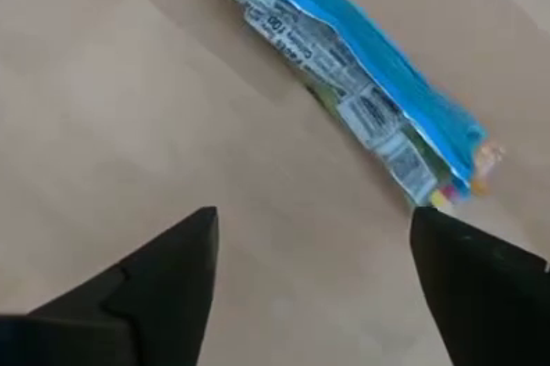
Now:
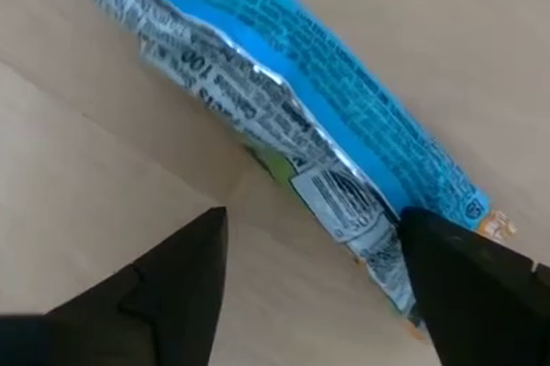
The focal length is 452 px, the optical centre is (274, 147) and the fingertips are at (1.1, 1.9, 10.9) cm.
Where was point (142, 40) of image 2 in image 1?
[246, 7]
